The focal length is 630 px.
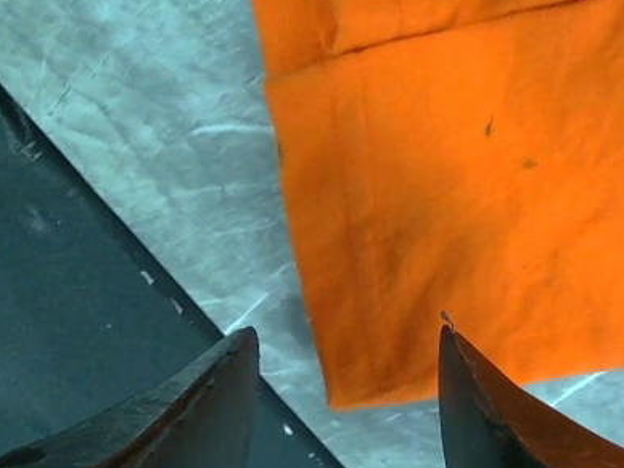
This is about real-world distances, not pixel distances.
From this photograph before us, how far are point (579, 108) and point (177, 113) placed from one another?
94 millimetres

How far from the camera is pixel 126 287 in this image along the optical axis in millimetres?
171

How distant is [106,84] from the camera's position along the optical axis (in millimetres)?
149

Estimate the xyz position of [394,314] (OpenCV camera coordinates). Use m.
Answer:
(0.023, 0.022, 0.171)

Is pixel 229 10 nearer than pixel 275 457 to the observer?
Yes

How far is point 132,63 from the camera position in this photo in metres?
0.147

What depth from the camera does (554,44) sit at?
139 millimetres

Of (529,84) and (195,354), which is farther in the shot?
(195,354)

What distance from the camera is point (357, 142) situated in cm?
15.1

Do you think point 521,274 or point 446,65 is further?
point 521,274

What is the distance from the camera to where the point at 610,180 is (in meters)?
0.151

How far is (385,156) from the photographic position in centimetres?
15.3

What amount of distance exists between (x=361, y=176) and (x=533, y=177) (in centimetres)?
4.3

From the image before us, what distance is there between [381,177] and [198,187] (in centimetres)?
4.5

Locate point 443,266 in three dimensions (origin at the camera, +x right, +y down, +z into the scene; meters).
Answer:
(0.035, 0.009, 0.164)

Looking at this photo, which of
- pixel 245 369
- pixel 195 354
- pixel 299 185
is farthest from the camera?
pixel 195 354

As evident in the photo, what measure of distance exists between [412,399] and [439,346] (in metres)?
0.033

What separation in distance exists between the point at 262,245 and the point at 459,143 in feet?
0.183

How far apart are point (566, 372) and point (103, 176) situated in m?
0.137

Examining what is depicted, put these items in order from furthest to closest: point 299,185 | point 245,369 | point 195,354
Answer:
point 195,354
point 299,185
point 245,369

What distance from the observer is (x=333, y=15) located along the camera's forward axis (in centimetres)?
14.0

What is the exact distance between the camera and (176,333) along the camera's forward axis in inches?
6.99

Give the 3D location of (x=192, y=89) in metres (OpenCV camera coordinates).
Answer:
(-0.027, -0.033, 0.149)
